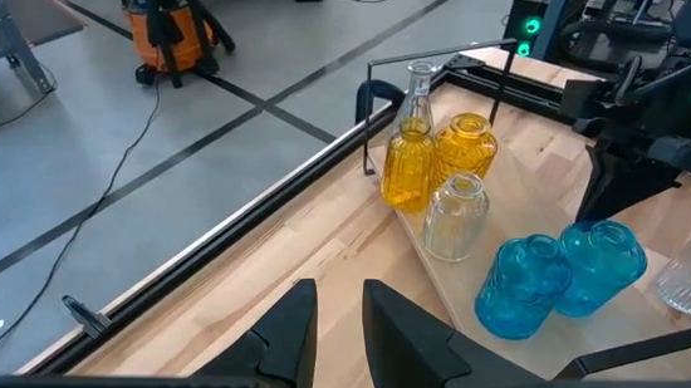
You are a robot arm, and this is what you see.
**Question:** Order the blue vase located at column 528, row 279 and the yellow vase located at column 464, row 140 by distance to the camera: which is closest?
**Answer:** the blue vase

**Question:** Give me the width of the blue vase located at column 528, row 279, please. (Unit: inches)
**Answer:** 2.4 in

